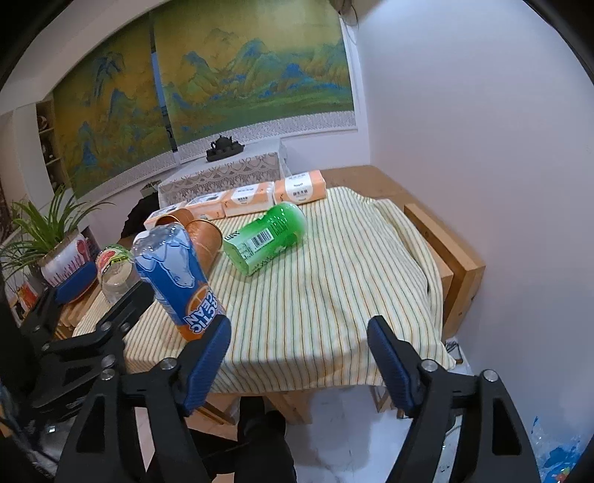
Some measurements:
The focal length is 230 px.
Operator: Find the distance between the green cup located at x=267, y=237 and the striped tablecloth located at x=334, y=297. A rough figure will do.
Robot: 12 centimetres
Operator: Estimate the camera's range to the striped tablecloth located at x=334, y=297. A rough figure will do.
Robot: 26 centimetres
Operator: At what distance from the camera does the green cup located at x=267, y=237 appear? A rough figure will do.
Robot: 31 centimetres
